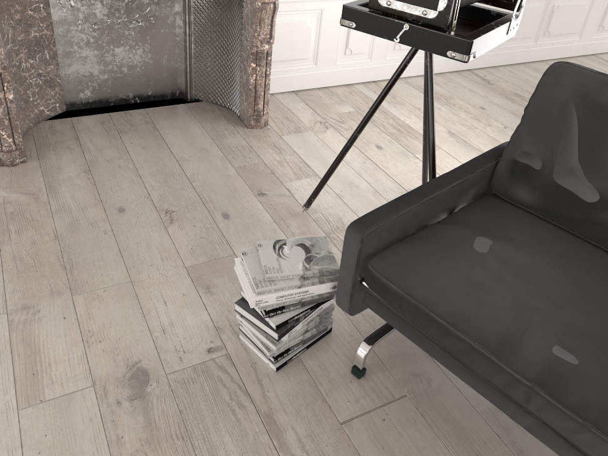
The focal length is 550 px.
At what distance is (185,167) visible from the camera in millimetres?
2863

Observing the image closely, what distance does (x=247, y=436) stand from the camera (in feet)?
5.56

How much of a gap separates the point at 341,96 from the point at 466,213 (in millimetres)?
2130

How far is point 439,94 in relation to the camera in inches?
157

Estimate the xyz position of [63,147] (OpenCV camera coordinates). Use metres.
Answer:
(-1.29, -0.43, 2.91)

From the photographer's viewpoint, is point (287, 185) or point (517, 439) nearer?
point (517, 439)

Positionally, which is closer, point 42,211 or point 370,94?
point 42,211

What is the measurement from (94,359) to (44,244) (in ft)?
2.22

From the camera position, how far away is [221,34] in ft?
10.5

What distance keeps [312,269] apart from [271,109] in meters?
1.98

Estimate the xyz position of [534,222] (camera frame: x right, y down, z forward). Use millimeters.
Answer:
(778, -20, 1867)

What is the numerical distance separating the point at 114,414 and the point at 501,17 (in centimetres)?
196

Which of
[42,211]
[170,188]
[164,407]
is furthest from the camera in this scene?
[170,188]

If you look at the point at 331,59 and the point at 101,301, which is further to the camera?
the point at 331,59

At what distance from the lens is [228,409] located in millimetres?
1763

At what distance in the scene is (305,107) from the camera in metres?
3.60

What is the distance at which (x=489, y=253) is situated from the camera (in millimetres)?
1655

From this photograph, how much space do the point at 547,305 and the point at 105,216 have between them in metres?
1.85

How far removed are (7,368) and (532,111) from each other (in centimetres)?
194

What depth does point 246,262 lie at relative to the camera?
5.92 feet

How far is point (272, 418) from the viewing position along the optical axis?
175cm

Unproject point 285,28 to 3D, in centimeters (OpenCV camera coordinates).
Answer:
(-12, -129, 347)

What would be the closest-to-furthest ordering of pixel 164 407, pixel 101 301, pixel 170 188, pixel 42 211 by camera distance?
1. pixel 164 407
2. pixel 101 301
3. pixel 42 211
4. pixel 170 188
